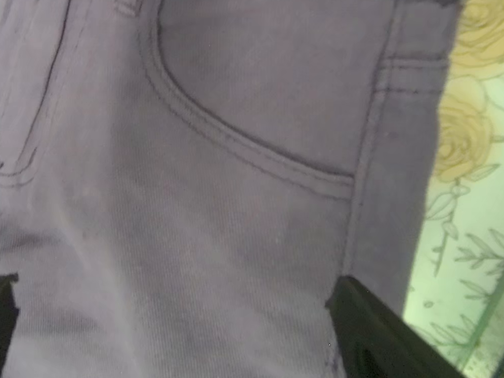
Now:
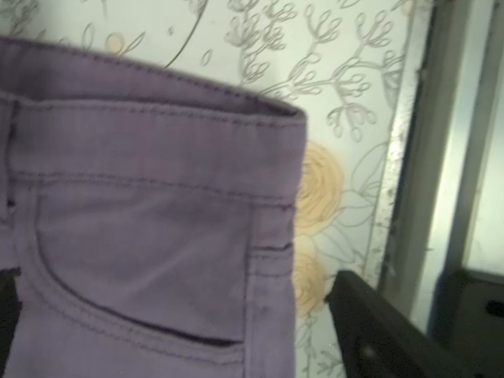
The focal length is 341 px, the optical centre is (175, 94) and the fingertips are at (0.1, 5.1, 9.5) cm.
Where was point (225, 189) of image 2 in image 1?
out of view
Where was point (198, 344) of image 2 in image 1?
[298, 165]
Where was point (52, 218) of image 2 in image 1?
[173, 11]
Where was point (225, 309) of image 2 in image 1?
[339, 131]
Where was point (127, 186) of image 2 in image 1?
out of view
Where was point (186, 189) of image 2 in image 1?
out of view
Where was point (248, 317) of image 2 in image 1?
[366, 145]
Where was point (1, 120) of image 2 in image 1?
out of view
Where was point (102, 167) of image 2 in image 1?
out of view
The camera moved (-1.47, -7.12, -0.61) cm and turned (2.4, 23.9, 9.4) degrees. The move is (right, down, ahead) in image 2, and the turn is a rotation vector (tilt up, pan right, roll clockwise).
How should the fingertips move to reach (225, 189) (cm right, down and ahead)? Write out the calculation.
Match in image 1: out of view, so can't triangulate
Estimated depth ≈ 14.2 cm
Right of the camera ≈ 2.1 cm
Down from the camera ≈ 3.7 cm
From the fingertips = (right, down, depth) - fingertips = (2.1, 3.7, 14.2) - (0.1, 5.1, 9.5) = (2.0, -1.4, 4.7) cm
If I closed now, would that point be between the fingertips? no
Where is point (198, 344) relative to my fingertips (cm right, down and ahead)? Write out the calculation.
Match in image 1: (298, 165)
Lens distortion: small
With the camera's turn undone = (298, 165) rotated by (-2.4, -23.9, -9.4) degrees = (162, 167)
Shift in y = 167 - 344 = -177 px
Pixels from centre = 167 - 94 = 73 px
Depth = (focal length · move down - pixels from centre · move ahead) / shift = (341 · (-7.12) - 73 · (-0.61)) / (-177) = (-2427.92 - (-44.53)) / (-177) = -2383.39 / (-177) = 13.5 cm
Right of the camera ≈ 0.9 cm
Down from the camera ≈ 9.3 cm
From the fingertips = (right, down, depth) - fingertips = (0.9, 9.3, 13.5) - (0.1, 5.1, 9.5) = (0.8, 4.2, 4.0) cm
If I closed now, would that point be between the fingertips? no
